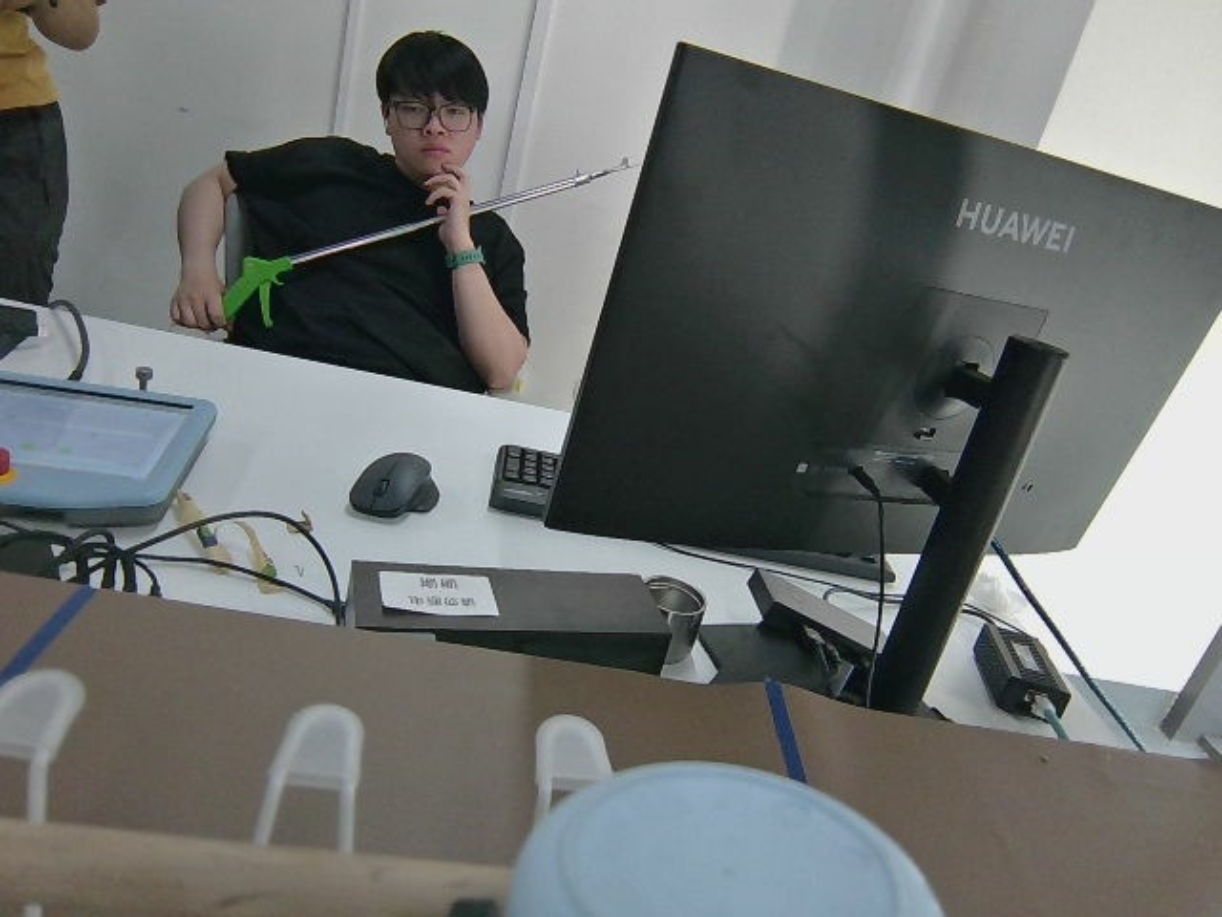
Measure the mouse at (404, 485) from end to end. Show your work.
Actual size ≈ 8.0 cm
Opposite edges: (352, 485), (434, 485)
Apparent size = 434 − 352 = 82 px
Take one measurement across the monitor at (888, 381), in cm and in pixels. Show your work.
Actual size ≈ 31.3 cm
Opposite edges: (841, 551), (960, 128)
Apparent size = √((960 − 841)² + (551 − 128)²) = 439 px
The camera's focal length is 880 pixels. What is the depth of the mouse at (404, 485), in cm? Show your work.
Depth = focal length × actual size ÷ apparent size = 880 × 8.0 ÷ 82 = 85.9 cm
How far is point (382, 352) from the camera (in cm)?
146.6
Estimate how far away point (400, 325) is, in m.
1.50
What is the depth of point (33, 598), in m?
0.47
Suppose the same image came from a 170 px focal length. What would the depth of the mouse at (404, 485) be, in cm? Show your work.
Depth = focal length × actual size ÷ apparent size = 170 × 8.0 ÷ 82 = 16.6 cm
